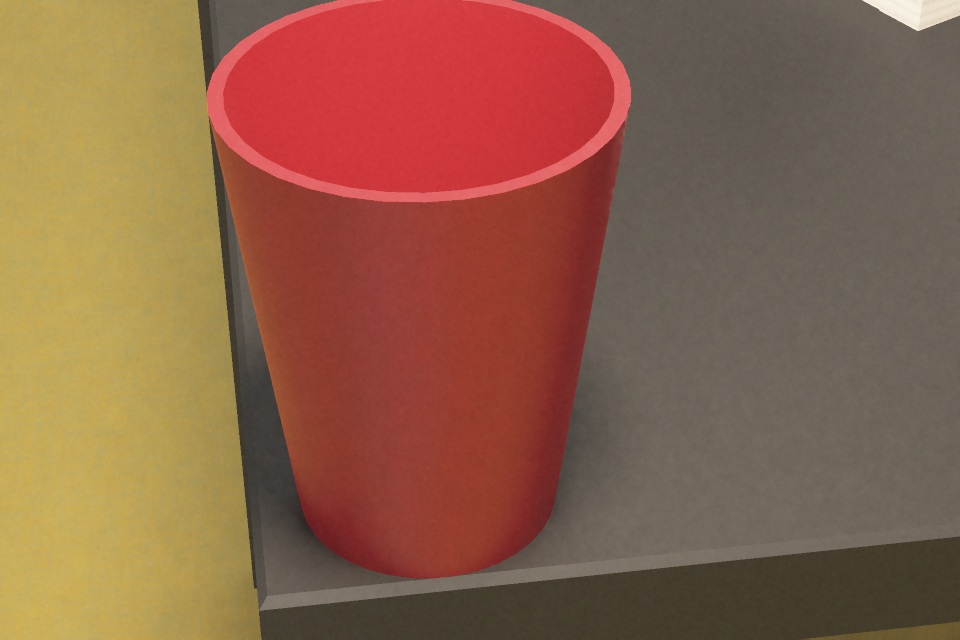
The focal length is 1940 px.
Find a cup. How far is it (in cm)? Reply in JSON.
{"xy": [422, 288], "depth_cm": 34.5}
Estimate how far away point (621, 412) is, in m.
0.444
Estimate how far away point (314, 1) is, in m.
0.609
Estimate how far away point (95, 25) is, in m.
2.327
